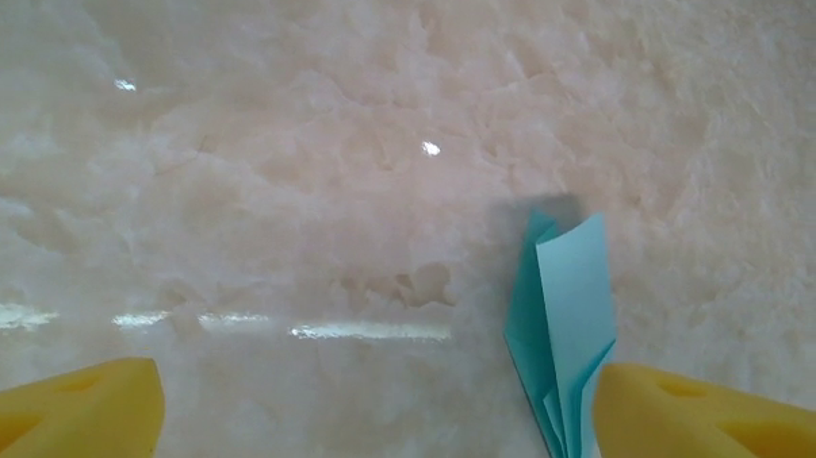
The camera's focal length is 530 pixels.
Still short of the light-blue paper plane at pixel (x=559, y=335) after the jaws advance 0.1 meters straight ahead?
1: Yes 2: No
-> 1
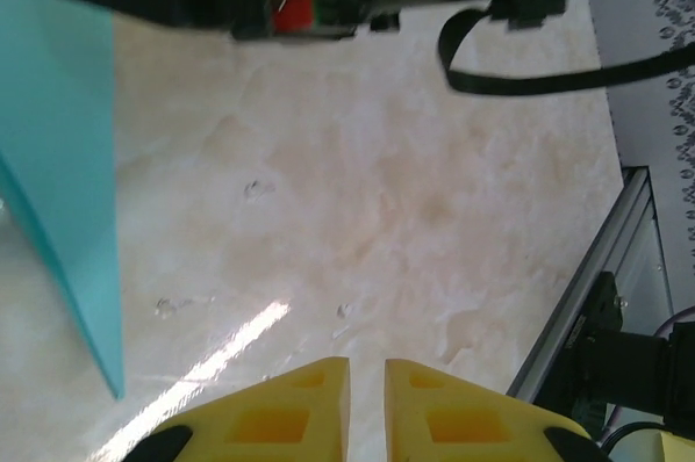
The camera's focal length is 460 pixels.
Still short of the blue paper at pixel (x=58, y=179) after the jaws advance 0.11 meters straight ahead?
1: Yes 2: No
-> 2
